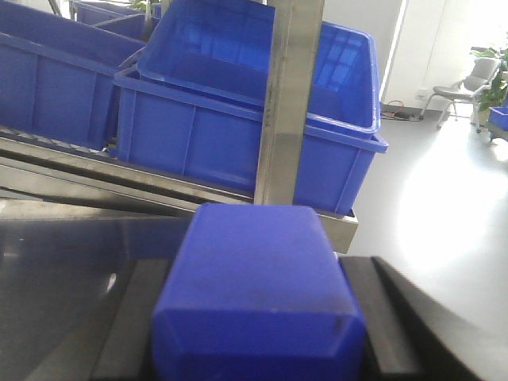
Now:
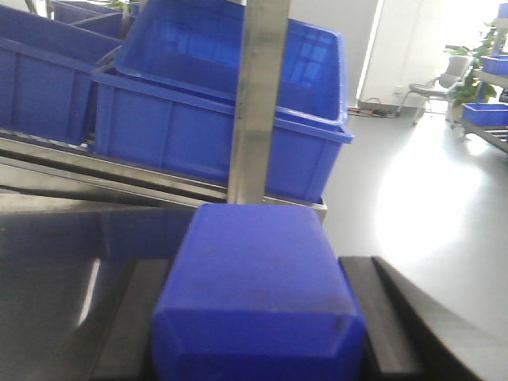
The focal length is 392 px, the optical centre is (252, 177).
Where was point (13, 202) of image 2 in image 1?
[33, 210]
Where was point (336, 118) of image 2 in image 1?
[369, 126]
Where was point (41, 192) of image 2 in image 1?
[61, 199]
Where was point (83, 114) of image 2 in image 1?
[105, 119]
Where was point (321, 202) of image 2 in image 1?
[351, 214]
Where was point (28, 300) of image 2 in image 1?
[45, 318]
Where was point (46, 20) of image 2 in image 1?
[68, 21]
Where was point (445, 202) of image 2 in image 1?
[472, 210]
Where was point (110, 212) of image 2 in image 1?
[131, 221]
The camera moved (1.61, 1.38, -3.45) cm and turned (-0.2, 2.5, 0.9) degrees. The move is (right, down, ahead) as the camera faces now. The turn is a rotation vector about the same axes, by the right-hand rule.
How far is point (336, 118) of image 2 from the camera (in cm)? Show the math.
In image 1: (369, 126)
Lens distortion: small
Without the rotation = (369, 126) rotated by (0.2, -2.5, -0.9) degrees = (350, 124)
Disparity in x = 350 − 336 = 14 px
Pixels from centre = 350 − 252 = 98 px
Depth = (focal length × move right − pixels from centre × move ahead) / disparity = (392 × 1.61 − 98 × (-3.45)) / 14 = (631.12 − (-338.1)) / 14 = 969.22 / 14 = 69.2 cm
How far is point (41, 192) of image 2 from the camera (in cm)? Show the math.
In image 1: (61, 199)
Lens distortion: small
Without the rotation = (61, 199) rotated by (0.2, -2.5, -0.9) degrees = (40, 201)
Disparity in y = 201 − 192 = 9 px, too small to triangulate
Depth by eye ≈ 67.6 cm
